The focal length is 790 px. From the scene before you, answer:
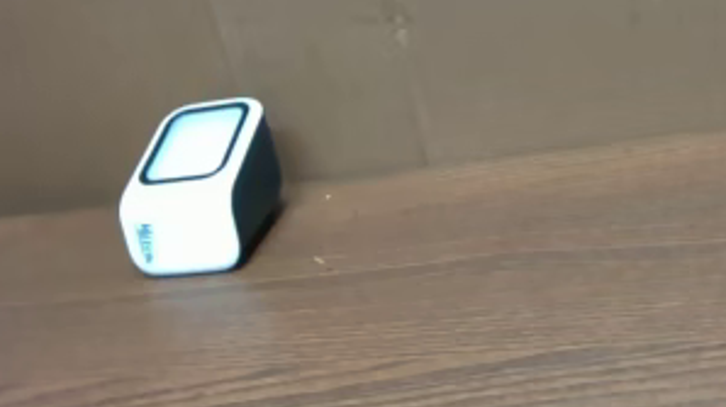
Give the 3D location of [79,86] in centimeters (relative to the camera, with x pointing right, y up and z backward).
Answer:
(-24.8, 10.4, -72.7)

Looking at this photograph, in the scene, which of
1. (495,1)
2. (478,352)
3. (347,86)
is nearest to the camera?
(478,352)

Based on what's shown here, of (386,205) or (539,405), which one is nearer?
(539,405)

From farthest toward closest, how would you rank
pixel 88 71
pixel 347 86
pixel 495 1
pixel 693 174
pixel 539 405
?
pixel 88 71 > pixel 347 86 > pixel 495 1 > pixel 693 174 > pixel 539 405

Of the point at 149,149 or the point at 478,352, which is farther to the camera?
the point at 149,149

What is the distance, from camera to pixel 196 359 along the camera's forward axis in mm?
485

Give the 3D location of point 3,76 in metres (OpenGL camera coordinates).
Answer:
(-0.320, 0.114, -0.745)

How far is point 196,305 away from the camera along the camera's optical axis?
544mm

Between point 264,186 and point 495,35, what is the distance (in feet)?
0.695

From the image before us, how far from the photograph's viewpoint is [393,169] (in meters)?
0.670

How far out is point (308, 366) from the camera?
44.9cm

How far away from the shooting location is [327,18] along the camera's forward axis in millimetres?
631

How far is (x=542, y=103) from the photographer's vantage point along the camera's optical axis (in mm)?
615

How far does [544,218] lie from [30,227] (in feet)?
1.591

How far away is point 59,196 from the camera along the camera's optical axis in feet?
2.606

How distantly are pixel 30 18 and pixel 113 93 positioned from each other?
0.299ft

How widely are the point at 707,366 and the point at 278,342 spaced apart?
0.242 m

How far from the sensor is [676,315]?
0.401 metres

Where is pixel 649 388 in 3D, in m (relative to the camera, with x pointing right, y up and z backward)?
(0.134, -0.087, -0.358)

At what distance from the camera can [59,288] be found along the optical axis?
62.4 cm

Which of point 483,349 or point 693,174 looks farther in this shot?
point 693,174

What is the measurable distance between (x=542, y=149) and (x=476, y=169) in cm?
5.7

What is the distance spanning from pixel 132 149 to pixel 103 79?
0.224ft
